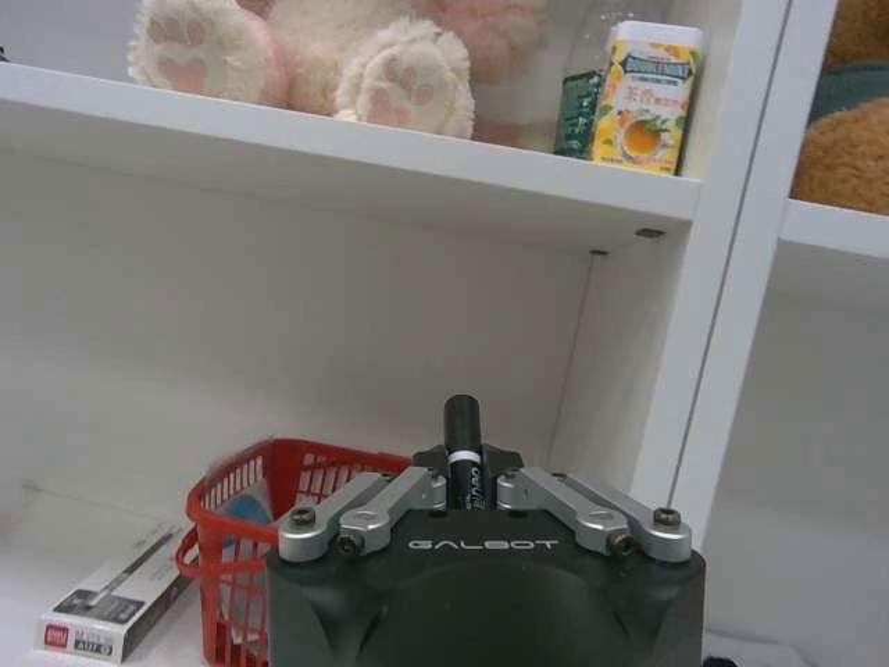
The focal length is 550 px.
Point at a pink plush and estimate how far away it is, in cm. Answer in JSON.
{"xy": [399, 63], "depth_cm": 26.4}
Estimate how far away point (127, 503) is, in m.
0.54
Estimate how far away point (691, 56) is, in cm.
26.1
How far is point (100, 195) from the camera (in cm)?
50.6
